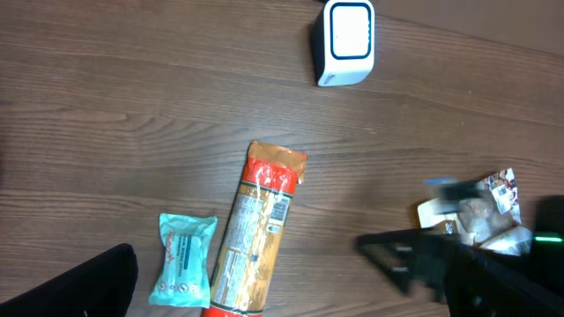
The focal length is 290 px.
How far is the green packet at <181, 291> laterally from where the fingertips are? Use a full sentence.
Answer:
The TCP must translate sideways to align with the green packet at <181, 291>, by 14.5 centimetres left.
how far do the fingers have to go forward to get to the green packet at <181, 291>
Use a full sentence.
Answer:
Along the gripper's pointing direction, the green packet at <181, 291> lies ahead of the fingertips by 20.8 centimetres.
